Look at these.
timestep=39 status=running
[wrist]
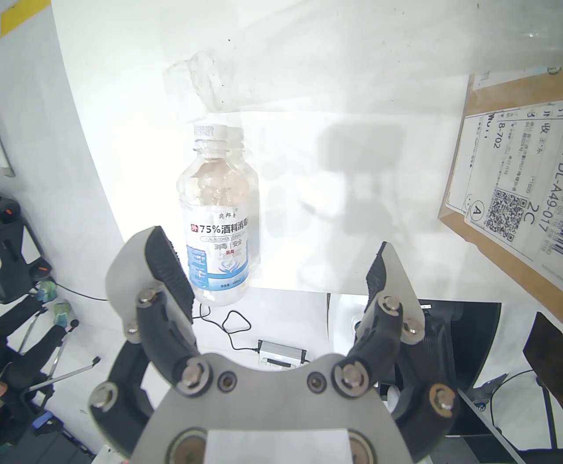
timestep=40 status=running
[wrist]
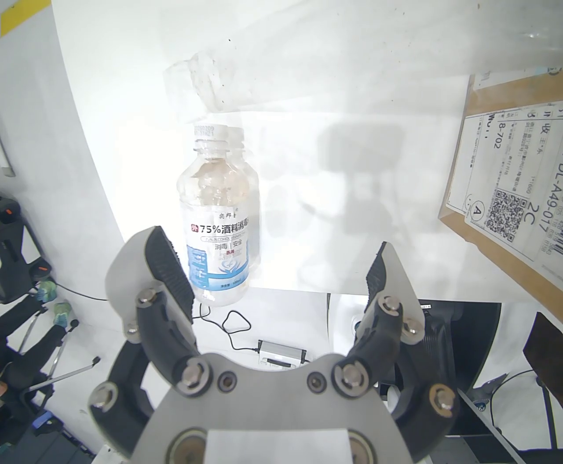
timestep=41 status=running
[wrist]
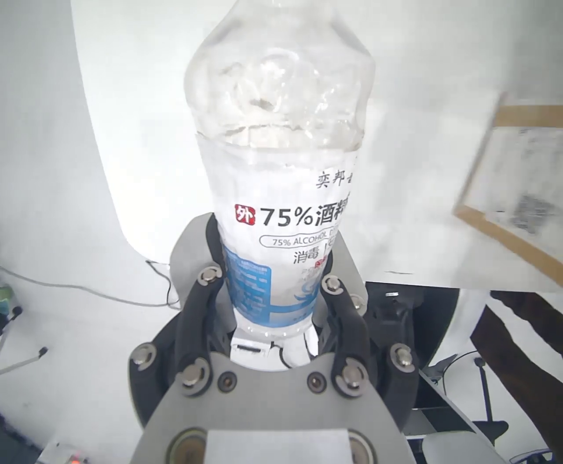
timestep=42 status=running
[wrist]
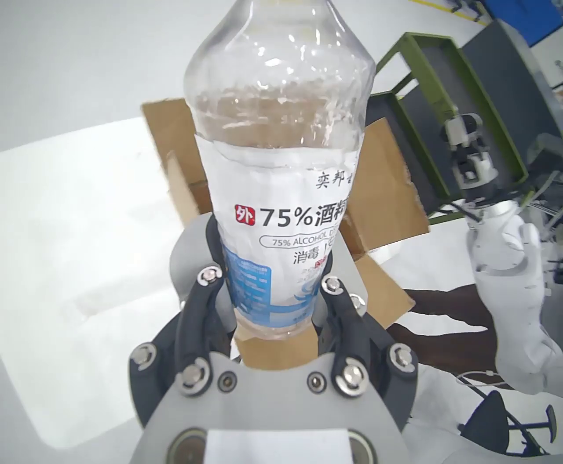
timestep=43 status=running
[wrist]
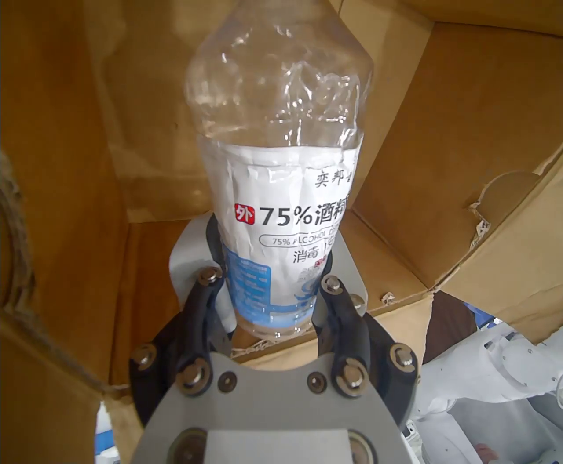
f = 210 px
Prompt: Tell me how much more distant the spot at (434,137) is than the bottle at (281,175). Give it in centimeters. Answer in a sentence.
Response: The spot at (434,137) is 13.6 centimetres farther back.

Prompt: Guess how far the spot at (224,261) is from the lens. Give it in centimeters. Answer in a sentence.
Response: It's about 10.5 centimetres away.

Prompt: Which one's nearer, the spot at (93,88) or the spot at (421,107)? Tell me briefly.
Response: Going with the spot at (93,88).

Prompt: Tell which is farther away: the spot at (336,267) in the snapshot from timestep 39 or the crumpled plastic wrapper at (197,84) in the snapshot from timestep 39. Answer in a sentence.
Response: The more distant is the spot at (336,267) in the snapshot from timestep 39.

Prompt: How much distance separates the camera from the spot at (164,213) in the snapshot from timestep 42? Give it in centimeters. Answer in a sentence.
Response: It's 45.9 centimetres away.

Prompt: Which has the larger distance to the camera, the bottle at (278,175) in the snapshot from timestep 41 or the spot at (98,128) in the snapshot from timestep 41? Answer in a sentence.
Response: The spot at (98,128) in the snapshot from timestep 41 is the more distant one.

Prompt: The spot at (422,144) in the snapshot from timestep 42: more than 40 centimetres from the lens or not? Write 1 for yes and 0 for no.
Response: 1

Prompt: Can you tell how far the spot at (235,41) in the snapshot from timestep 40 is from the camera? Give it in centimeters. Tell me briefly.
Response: 17.1 centimetres or so.

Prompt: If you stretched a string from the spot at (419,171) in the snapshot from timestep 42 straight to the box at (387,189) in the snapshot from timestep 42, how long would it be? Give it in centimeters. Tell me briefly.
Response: 91.6 centimetres or so.

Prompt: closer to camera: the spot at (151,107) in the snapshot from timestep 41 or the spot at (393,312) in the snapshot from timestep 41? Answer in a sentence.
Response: It looks like the spot at (151,107) in the snapshot from timestep 41 is nearer.

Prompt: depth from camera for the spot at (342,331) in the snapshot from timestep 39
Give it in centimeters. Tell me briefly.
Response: 65.4 centimetres from the camera.

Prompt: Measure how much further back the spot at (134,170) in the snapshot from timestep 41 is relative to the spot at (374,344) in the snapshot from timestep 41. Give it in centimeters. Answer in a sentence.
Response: Depth difference is 15.0 centimetres.

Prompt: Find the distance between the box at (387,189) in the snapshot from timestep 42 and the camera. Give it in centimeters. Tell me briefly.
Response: About 38.7 centimetres.

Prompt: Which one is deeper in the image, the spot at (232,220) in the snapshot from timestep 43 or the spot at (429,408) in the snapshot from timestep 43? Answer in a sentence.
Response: I think the spot at (429,408) in the snapshot from timestep 43.

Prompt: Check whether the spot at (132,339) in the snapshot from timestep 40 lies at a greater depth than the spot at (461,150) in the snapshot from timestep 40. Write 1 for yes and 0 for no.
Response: 0

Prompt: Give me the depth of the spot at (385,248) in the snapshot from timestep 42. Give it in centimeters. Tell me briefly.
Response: About 65.0 centimetres from the camera.

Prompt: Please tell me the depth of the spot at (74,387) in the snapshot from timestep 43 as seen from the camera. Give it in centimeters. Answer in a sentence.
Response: It's about 8.5 centimetres away.

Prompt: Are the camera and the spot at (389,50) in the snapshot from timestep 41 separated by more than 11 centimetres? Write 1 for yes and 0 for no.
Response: 1

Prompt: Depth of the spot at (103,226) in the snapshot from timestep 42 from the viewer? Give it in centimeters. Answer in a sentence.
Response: I'd say 41.5 centimetres.

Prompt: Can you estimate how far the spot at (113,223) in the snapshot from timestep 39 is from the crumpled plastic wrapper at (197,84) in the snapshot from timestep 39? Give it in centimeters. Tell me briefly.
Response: About 118.4 centimetres apart.

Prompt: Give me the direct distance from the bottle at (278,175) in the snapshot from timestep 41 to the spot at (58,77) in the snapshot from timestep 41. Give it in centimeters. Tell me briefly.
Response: Straight line: 115.6 centimetres.

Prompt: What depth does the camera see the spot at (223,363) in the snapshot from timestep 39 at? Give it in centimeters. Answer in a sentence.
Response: It's roughly 6.2 centimetres from the lens.

